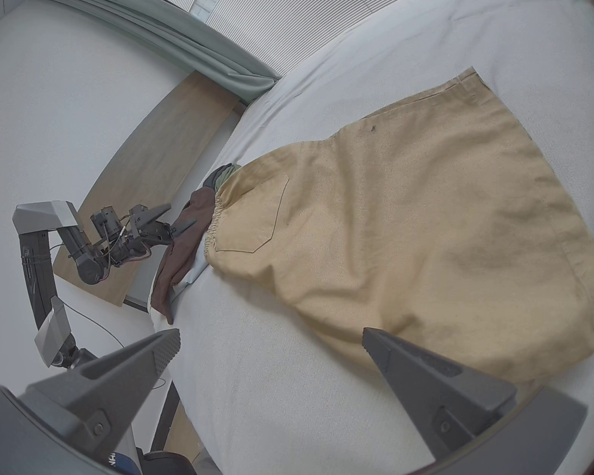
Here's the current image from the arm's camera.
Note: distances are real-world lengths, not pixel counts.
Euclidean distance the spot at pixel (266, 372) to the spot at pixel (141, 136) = 118.2 cm
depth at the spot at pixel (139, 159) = 76.4 cm
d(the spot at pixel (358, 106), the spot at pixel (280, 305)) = 31.9 cm
